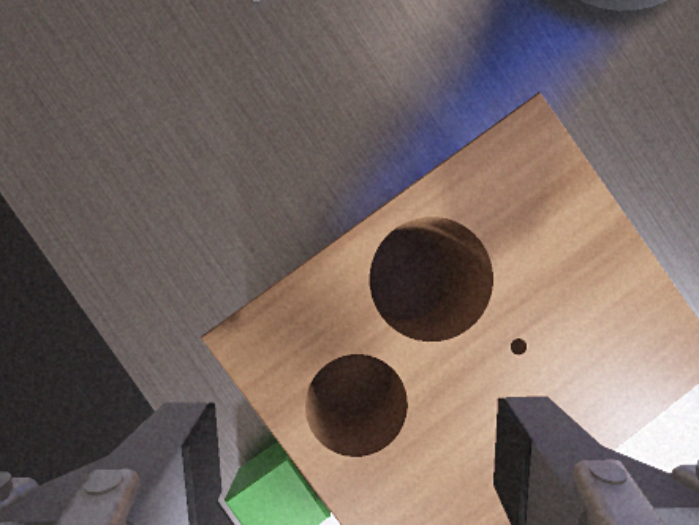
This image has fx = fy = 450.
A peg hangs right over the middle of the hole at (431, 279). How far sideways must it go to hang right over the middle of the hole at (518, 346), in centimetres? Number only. 3.0
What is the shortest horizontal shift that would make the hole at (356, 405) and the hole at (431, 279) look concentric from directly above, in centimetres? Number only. 3.9
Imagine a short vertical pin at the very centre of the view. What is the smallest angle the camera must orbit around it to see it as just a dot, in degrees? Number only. 2
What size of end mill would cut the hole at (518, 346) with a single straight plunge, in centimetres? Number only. 0.5
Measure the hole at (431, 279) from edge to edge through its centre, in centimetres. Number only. 3.4
